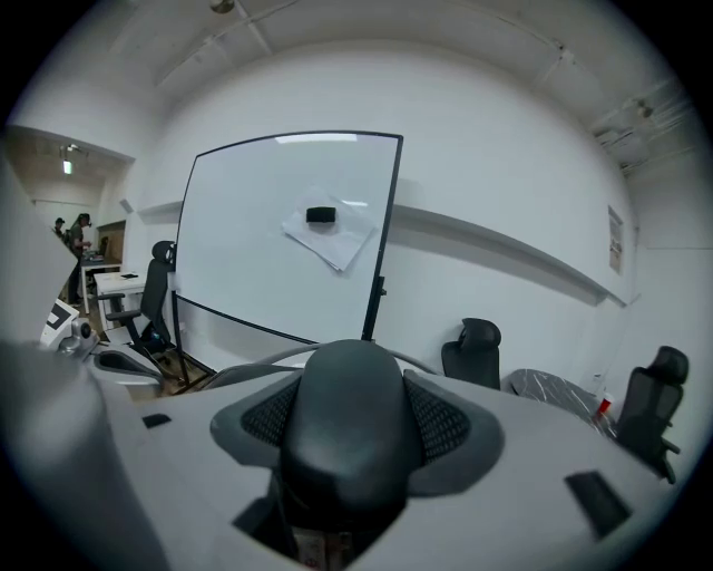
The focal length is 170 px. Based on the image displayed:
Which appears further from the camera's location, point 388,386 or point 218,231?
point 218,231

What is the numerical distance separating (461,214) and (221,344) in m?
1.79

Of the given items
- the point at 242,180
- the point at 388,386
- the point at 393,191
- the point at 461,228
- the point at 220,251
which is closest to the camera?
the point at 388,386

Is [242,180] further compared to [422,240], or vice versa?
[422,240]

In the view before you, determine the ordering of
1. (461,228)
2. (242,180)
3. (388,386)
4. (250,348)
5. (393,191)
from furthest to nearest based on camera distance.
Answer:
(250,348) → (461,228) → (242,180) → (393,191) → (388,386)

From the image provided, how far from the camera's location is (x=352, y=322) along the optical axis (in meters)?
0.62

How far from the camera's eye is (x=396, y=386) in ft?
0.27

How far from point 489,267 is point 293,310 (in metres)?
1.03

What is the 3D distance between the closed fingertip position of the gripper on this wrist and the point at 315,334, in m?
0.57

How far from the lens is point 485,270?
31.56 inches

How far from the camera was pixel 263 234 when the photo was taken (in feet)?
2.03

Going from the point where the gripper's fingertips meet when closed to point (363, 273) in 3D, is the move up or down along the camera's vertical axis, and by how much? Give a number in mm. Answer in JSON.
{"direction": "up", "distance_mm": 111}

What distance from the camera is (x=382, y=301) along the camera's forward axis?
89.1cm

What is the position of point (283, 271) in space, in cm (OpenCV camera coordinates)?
(-28.3, -7.3, 62.8)

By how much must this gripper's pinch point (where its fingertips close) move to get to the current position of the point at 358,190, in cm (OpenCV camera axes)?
(1.6, -41.3, 44.6)

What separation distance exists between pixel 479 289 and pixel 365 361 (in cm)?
100.1

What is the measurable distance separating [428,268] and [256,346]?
1.21 metres

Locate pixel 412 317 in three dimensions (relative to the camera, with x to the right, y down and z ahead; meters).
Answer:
(0.310, 0.147, 0.883)

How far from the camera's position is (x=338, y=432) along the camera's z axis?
6.1 cm

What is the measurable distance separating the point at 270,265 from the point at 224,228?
1.066 ft

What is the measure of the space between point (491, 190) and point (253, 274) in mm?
1173

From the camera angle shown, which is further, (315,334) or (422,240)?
(422,240)

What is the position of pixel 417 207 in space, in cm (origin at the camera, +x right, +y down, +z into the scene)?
(27.1, -36.3, 67.5)

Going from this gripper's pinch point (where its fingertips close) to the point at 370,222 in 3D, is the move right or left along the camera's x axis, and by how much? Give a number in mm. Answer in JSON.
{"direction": "right", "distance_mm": 58}

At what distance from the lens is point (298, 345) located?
1005 mm

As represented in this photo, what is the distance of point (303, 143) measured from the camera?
0.55 m

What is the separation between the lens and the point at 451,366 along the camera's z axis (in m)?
0.68
